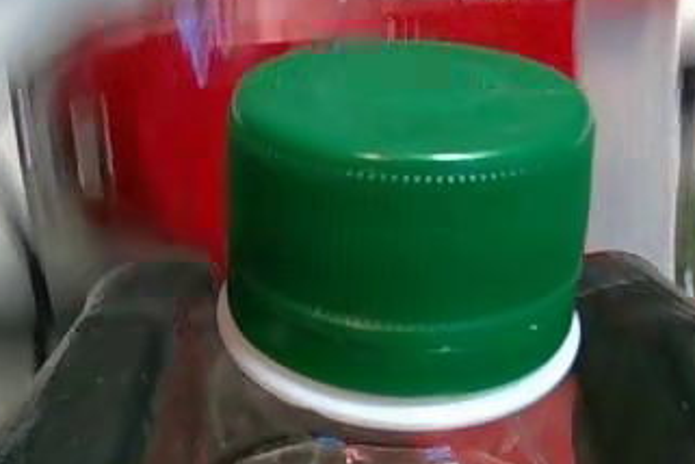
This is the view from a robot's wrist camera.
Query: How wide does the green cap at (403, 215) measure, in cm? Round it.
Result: 3 centimeters
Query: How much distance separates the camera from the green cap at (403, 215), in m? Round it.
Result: 0.06 meters
